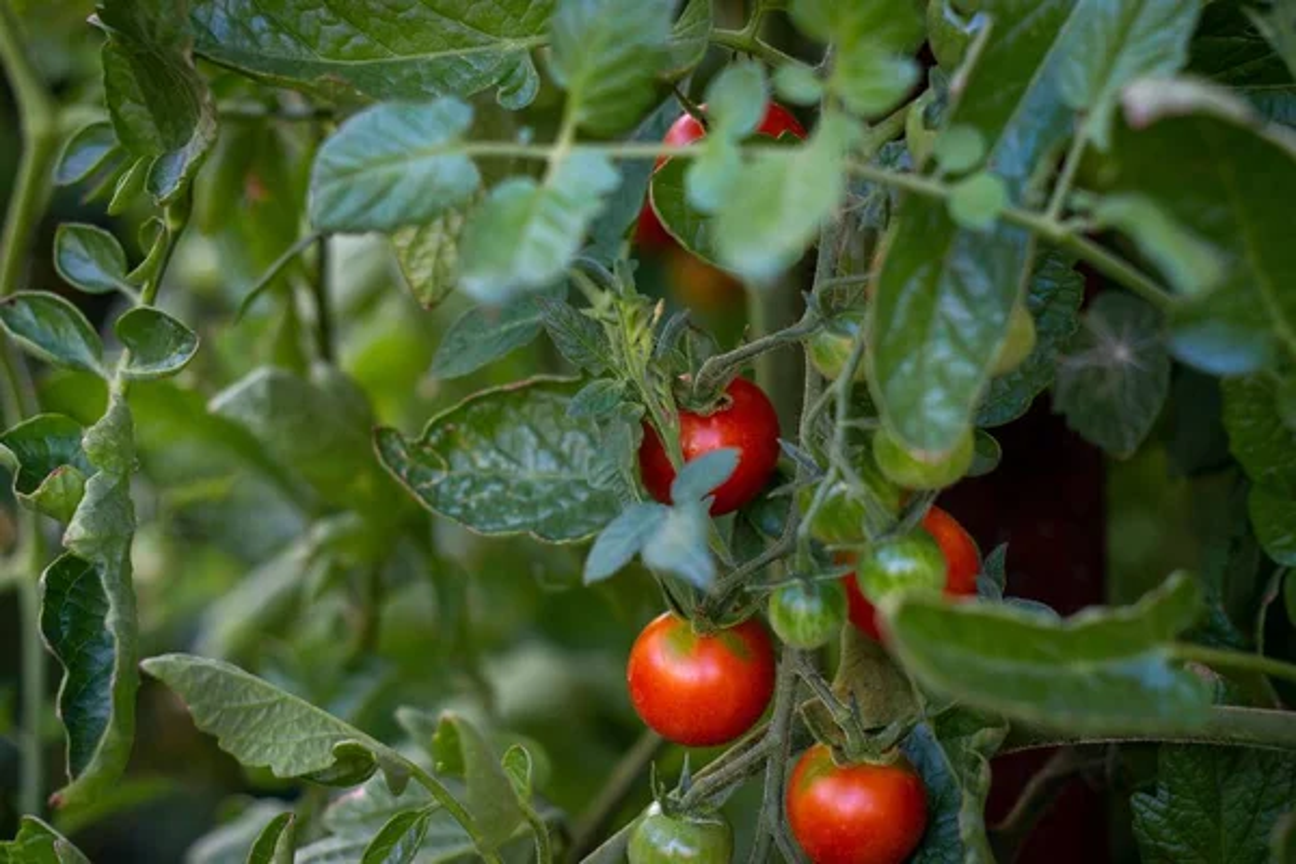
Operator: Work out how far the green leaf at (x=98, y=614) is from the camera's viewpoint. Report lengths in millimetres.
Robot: Around 546 mm.
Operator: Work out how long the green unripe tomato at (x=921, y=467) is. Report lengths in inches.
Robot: Roughly 0.8 in at its longest.
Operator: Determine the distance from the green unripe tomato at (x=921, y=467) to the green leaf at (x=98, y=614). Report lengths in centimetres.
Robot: I get 20.6 cm.
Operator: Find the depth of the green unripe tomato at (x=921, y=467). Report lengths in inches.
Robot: It's roughly 18.7 in from the lens.
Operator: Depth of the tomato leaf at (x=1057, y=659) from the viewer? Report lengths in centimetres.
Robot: Looks like 43.3 cm.
